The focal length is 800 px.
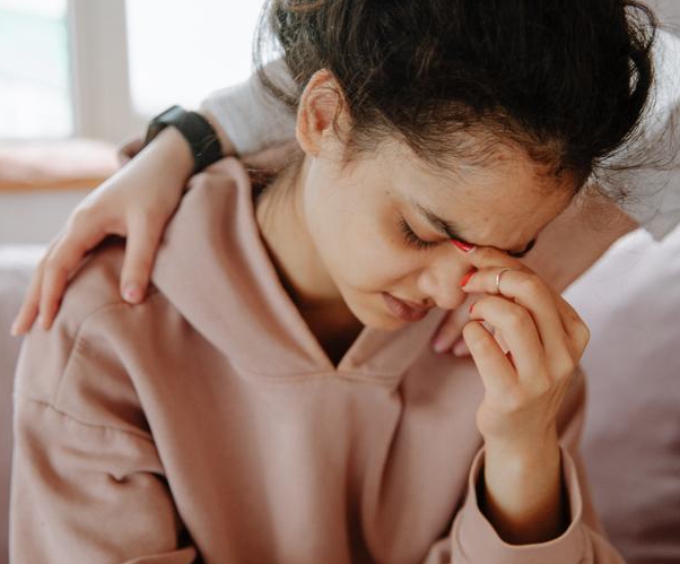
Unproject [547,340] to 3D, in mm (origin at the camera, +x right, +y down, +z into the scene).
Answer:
(193, 55, 748)

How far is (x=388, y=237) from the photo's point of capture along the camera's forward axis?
0.73 meters

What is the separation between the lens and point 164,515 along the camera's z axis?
81 cm

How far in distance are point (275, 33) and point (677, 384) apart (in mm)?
730

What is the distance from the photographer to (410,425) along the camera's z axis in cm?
96

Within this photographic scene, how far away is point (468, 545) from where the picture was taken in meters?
0.84

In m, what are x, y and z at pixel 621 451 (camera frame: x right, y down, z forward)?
(0.41, 0.24, 1.15)

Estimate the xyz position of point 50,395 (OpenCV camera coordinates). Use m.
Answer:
(-0.28, 0.11, 0.78)

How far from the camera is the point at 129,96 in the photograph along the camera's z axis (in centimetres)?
271

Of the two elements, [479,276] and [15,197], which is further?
[15,197]

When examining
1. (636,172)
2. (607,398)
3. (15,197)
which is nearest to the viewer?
(636,172)

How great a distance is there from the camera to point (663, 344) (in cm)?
114

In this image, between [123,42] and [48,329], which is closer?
[48,329]

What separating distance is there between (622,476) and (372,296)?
0.57 metres

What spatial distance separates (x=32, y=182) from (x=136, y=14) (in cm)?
67

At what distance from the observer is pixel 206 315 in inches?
32.9

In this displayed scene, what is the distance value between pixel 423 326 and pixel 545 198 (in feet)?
0.94

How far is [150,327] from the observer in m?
0.84

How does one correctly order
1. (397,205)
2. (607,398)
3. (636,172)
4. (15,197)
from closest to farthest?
1. (397,205)
2. (636,172)
3. (607,398)
4. (15,197)

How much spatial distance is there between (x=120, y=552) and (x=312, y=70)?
0.49 metres

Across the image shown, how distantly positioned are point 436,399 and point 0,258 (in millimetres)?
665

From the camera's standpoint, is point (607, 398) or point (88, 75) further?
point (88, 75)

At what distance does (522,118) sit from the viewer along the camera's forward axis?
637 millimetres
